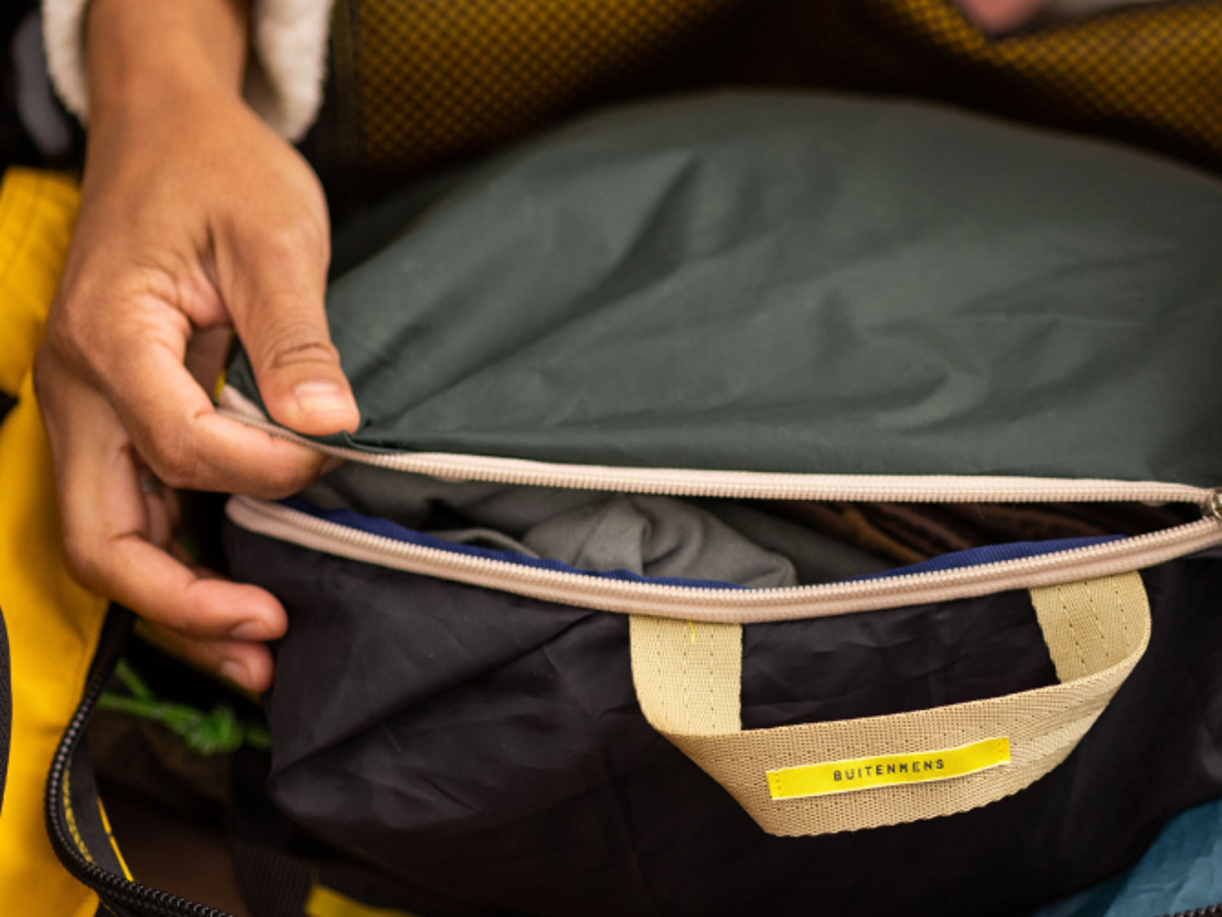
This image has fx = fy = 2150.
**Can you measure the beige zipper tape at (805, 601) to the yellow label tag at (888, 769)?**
4.8 cm

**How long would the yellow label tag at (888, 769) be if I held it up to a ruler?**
6.2 cm

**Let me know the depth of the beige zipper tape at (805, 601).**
54.0 cm

